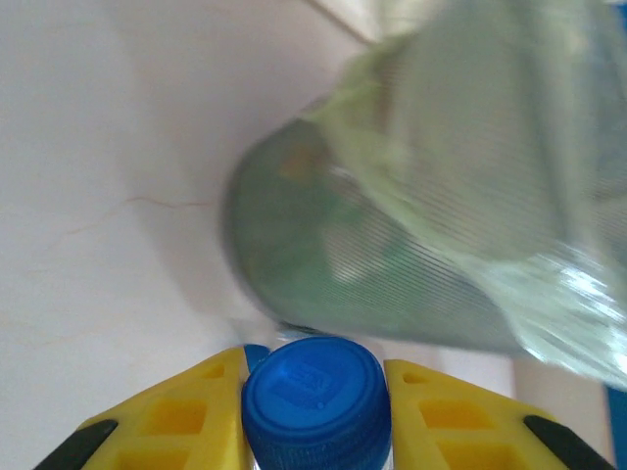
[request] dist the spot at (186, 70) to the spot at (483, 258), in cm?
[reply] Around 32.2 centimetres, point to point.
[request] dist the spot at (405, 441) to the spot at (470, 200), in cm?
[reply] Around 11.6 centimetres, point to point.
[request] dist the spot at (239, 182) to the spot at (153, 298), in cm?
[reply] Around 12.3 centimetres, point to point.
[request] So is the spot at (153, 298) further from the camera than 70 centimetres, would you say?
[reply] No.
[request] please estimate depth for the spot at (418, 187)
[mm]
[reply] About 173 millimetres from the camera.
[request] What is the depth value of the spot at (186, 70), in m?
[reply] The spot at (186, 70) sits about 0.359 metres away.
